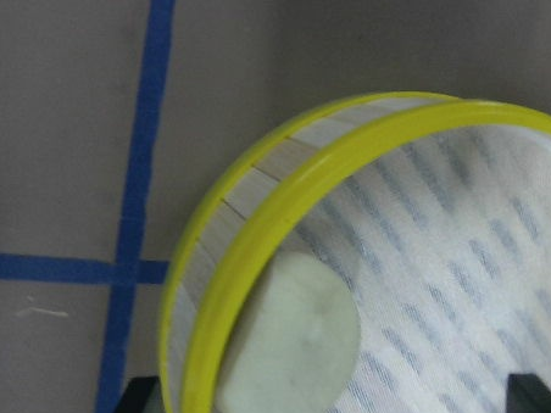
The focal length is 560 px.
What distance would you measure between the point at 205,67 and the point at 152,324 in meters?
0.11

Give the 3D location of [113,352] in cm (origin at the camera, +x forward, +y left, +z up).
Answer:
(23.7, 6.7, -6.0)

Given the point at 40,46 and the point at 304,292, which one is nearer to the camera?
the point at 304,292

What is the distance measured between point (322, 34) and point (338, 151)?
0.265ft

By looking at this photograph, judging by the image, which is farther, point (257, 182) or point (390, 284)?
point (390, 284)

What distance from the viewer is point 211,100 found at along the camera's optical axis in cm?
22.5

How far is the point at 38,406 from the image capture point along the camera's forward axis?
232mm

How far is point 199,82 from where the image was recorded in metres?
0.22

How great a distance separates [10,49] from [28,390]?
0.433 ft

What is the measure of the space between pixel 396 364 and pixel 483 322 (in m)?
0.05

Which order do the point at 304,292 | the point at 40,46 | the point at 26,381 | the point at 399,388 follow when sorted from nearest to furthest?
the point at 304,292 < the point at 40,46 < the point at 26,381 < the point at 399,388

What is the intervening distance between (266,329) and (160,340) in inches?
2.95

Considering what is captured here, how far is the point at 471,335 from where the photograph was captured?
0.868 ft

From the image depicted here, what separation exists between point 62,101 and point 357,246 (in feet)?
0.42

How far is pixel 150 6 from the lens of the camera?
0.21 metres

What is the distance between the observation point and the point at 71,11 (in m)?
0.20

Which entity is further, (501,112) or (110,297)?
(110,297)

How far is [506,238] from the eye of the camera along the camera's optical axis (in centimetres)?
25.8

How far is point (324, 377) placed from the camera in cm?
19.0

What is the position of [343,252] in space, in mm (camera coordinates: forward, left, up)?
(229, -27, -19)

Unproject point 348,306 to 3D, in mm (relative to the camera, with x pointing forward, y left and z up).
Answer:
(191, -24, -34)

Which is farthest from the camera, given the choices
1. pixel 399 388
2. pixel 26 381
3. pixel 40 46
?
pixel 399 388

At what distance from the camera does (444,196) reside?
0.24 m
